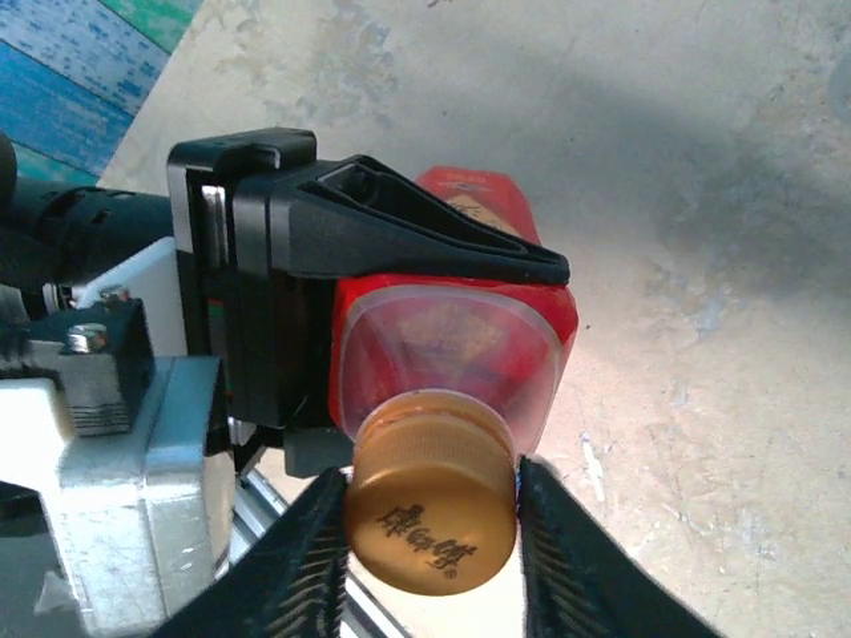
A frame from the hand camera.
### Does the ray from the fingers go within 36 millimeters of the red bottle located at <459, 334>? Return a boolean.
true

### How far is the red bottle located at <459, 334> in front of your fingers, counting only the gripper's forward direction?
0.031 meters

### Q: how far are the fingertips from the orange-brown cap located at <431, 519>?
0.011 meters

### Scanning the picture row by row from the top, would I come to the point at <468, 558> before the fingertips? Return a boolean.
false

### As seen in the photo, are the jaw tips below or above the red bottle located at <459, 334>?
below

